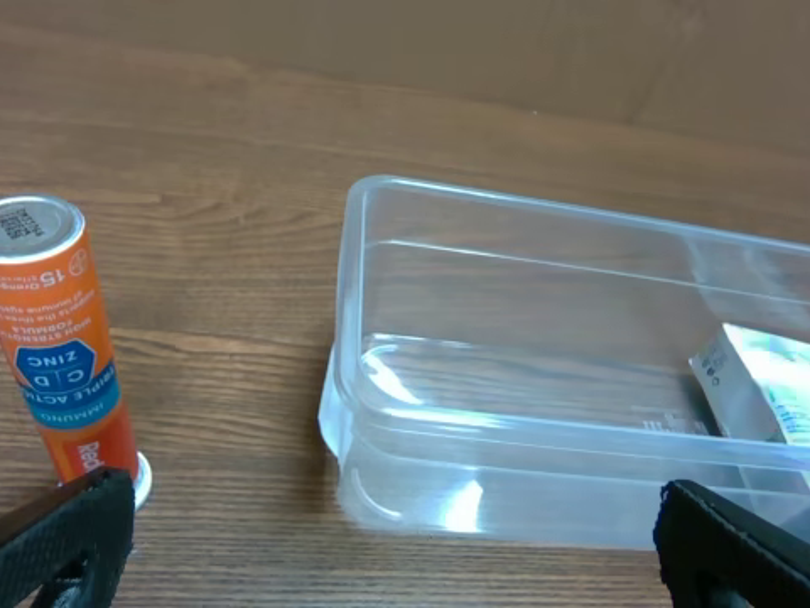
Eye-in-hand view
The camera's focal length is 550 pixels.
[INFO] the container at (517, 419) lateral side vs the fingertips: right
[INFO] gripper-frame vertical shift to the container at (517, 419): down by 0.037 meters
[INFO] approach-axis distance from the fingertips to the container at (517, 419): 0.070 meters
